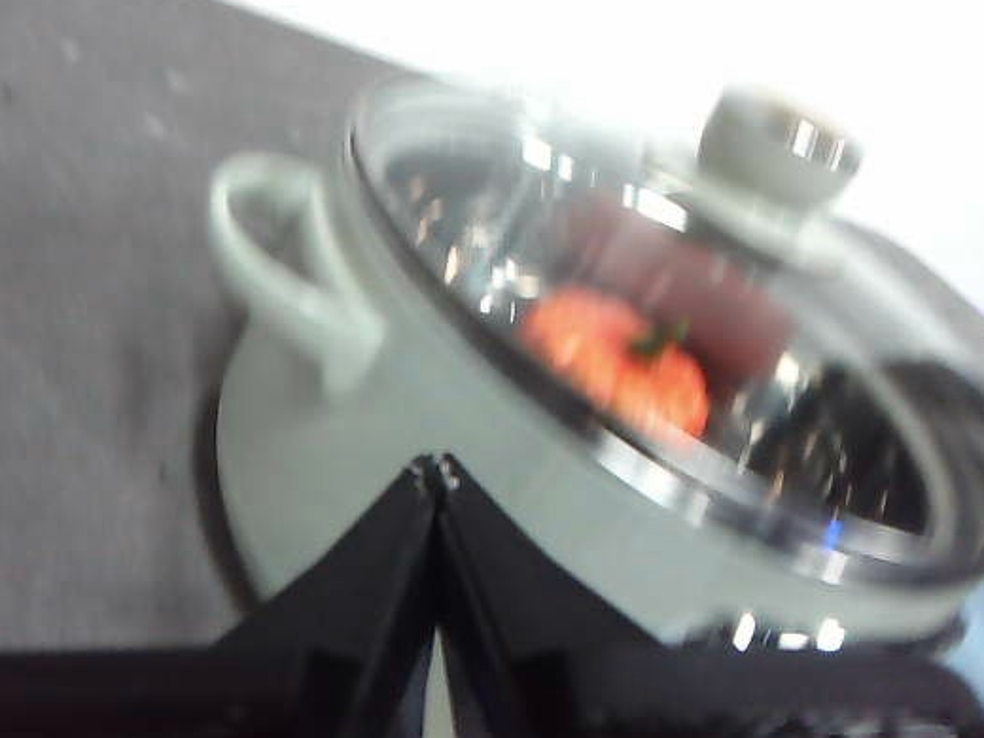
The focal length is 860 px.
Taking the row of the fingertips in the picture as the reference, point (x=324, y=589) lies below it.
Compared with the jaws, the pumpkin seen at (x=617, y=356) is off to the right.
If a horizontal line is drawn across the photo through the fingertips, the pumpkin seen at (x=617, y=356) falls above it.
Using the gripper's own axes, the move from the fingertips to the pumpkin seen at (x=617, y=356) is 6.4 cm to the right, 4.9 cm down and 16.1 cm forward.
